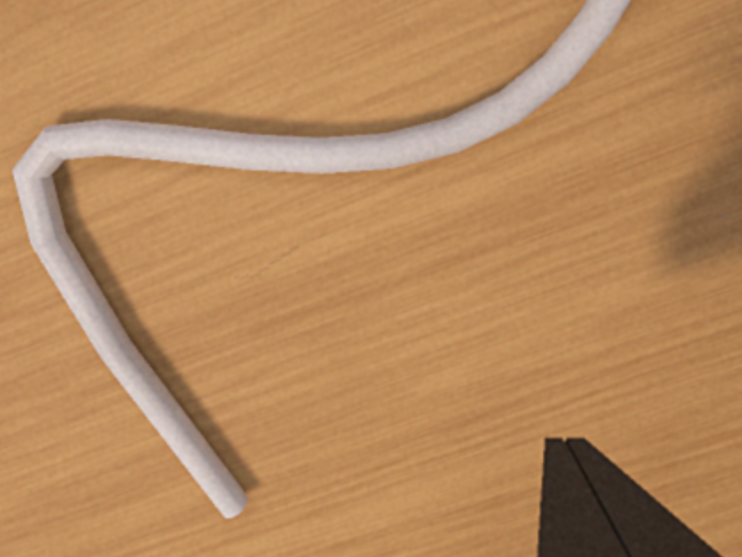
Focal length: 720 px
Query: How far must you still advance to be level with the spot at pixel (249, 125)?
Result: Approximately 4.3 centimeters.
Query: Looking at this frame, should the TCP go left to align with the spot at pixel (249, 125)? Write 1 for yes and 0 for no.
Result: 1
